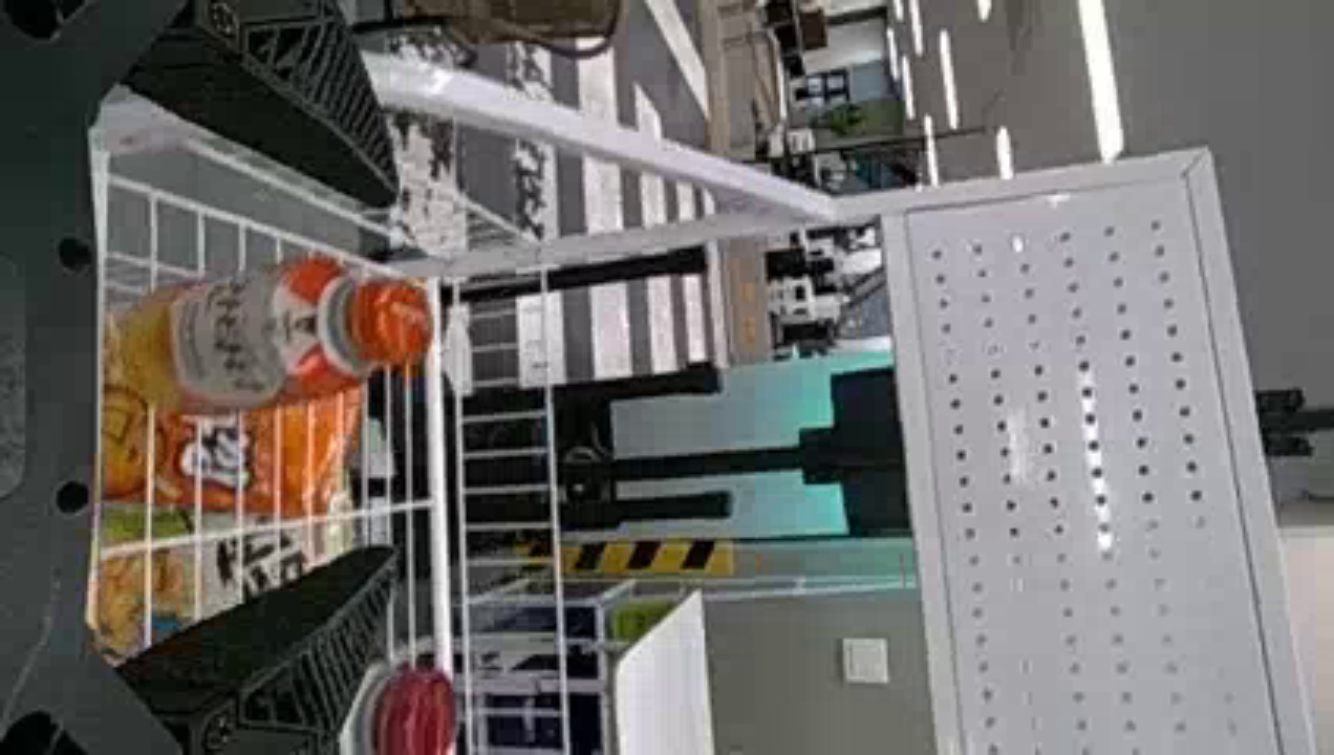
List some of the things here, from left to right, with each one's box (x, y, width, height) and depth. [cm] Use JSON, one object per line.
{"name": "white box", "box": [843, 639, 47, 47], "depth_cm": 197.1}
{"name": "white perforated metal panel", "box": [887, 176, 422, 579], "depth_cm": 39.8}

